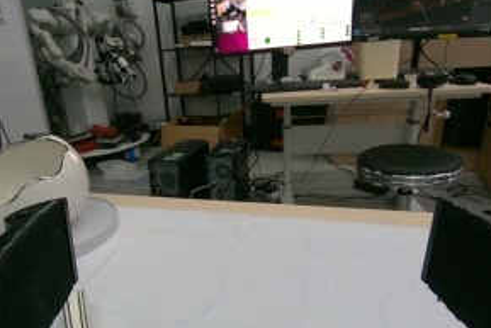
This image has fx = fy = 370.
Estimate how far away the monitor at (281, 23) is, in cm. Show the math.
Real size ≈ 58.3 cm
Endpoints: (213, 23), (350, 23)
Size in the image = 350 - 213 = 137 px
Distance from the camera = focal length * real size / size in the image = 370 * 58.3 / 137 = 157.5 cm
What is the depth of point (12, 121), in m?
2.225
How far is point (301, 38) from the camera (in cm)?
159.9
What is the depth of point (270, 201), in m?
2.046
